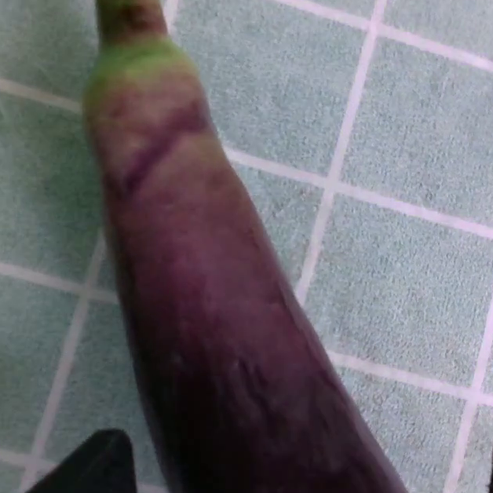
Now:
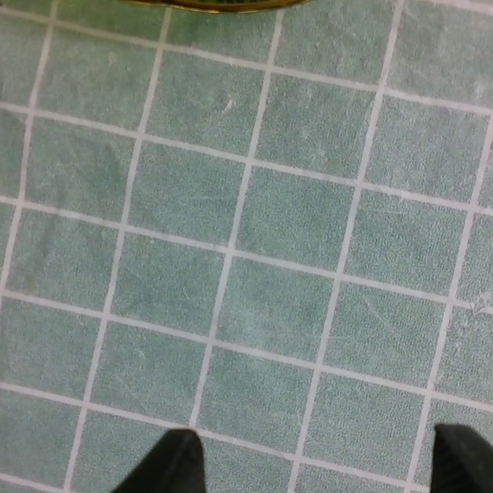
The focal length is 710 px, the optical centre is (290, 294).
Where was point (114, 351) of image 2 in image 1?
out of view
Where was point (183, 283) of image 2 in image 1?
out of view
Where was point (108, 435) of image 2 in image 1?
out of view
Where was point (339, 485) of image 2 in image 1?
out of view
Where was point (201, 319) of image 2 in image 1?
out of view
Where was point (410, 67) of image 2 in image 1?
out of view
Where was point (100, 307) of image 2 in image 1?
out of view
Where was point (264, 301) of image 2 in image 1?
out of view
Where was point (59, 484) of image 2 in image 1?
out of view
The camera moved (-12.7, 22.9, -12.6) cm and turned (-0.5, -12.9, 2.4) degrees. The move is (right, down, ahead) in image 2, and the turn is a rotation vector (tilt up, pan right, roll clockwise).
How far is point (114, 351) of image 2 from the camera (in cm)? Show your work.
Match in image 1: out of view, so can't triangulate
Depth ≈ 31.8 cm
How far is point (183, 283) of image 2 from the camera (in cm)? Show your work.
Match in image 1: out of view, so can't triangulate
Depth ≈ 31.4 cm
